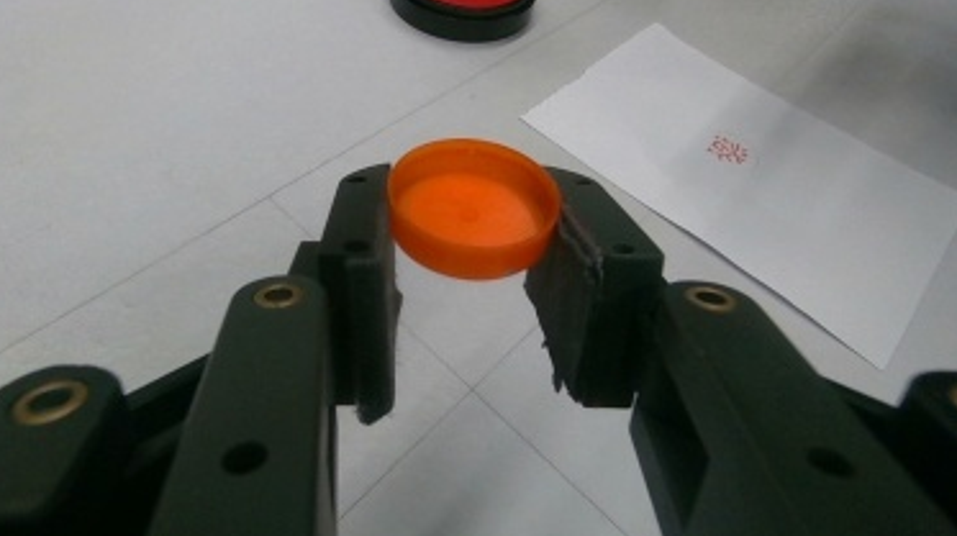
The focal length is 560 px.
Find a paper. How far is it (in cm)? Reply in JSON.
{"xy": [827, 219], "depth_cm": 20.8}
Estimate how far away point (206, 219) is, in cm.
17.8
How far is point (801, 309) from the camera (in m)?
0.181
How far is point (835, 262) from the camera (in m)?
0.195
